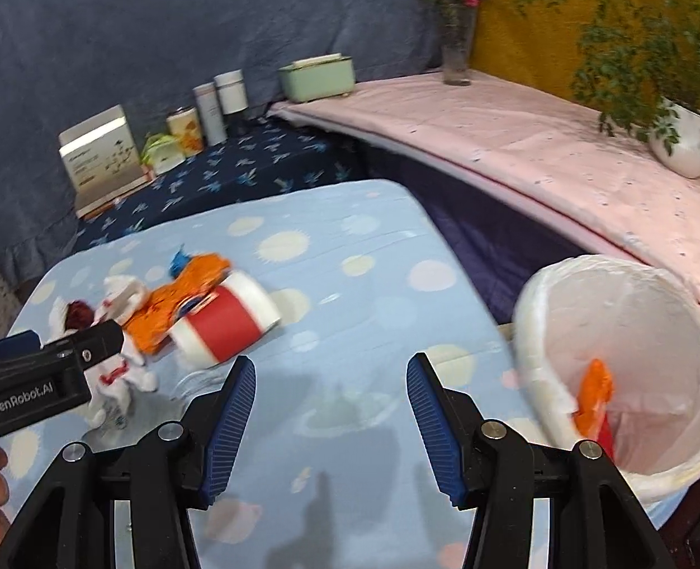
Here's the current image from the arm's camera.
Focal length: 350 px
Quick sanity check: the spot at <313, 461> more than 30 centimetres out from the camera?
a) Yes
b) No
b) No
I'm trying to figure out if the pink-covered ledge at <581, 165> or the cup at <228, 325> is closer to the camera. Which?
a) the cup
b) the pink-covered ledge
a) the cup
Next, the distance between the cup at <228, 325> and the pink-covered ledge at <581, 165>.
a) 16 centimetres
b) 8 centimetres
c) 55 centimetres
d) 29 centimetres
c) 55 centimetres
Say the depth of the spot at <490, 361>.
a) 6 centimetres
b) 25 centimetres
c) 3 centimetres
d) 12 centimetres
b) 25 centimetres
